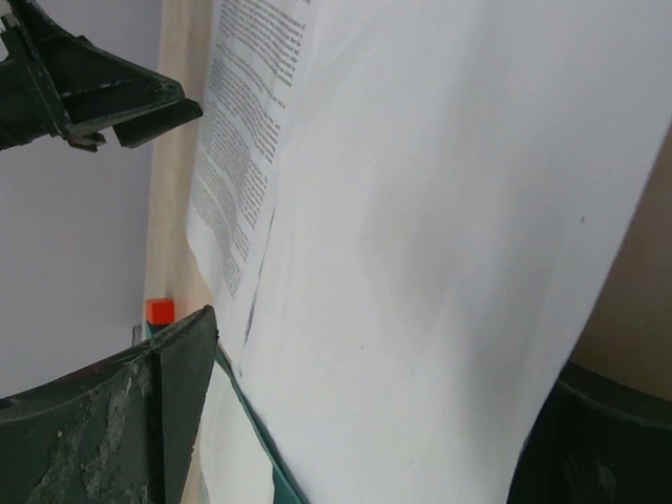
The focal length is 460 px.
The straight-line distance between the blank sheet at <452, 231> and point <422, 471> is 90 millimetres.
The image puts the blank sheet at <452, 231> at a depth of 152 millimetres.
When point <374, 313> and point <632, 139> are compared by camera distance, the farther is point <374, 313>.
